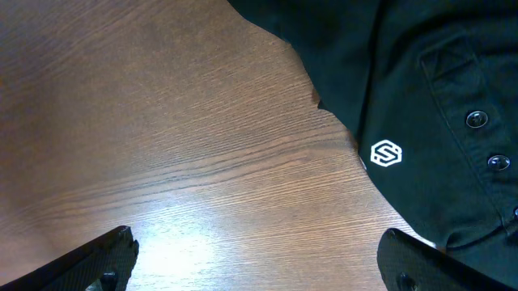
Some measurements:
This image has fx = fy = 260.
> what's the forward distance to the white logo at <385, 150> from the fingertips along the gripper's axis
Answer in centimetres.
10.8 cm
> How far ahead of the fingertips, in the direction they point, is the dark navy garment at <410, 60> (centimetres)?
10.4 cm
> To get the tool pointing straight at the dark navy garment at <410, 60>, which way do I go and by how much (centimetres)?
right by 9.8 cm, up by 5.1 cm
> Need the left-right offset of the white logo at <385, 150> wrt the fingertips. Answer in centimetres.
right by 9.7 cm
